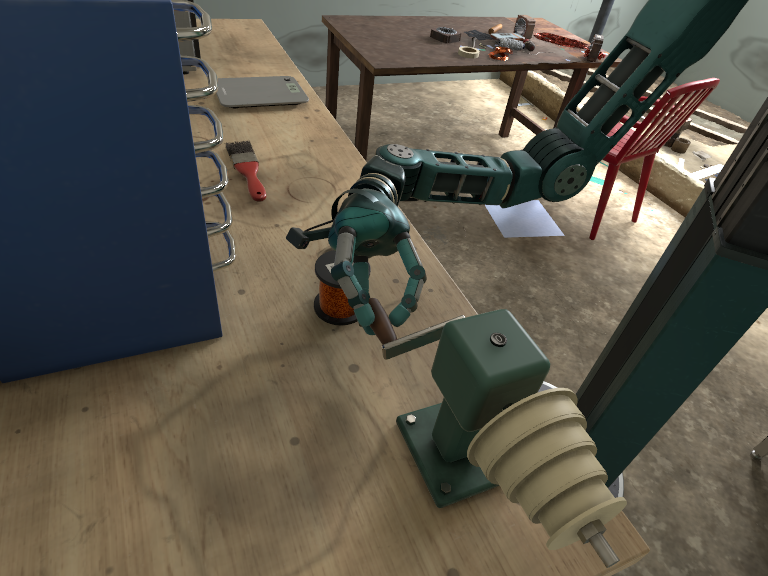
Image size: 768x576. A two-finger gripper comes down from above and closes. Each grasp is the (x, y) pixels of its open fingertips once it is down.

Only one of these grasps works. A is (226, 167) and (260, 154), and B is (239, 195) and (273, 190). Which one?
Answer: A

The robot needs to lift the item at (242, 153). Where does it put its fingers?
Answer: [[231, 173], [264, 170]]

